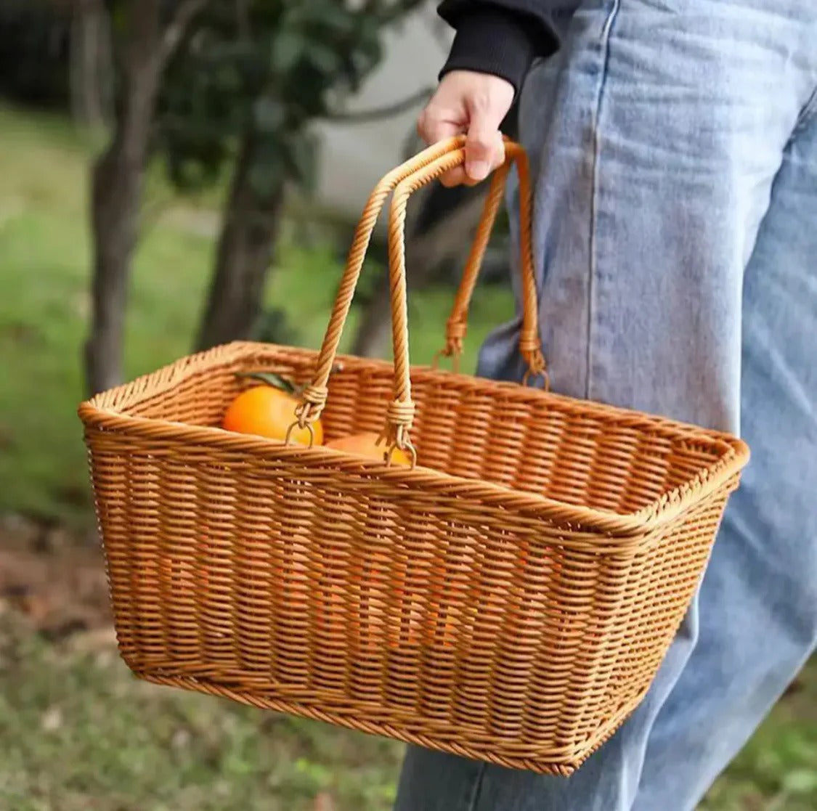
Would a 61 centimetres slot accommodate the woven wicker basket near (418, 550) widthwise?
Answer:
yes
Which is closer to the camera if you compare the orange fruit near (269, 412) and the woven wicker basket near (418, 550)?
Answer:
woven wicker basket
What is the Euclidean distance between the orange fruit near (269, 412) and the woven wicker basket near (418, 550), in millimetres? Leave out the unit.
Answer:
277
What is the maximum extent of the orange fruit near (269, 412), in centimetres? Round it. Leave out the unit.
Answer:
8
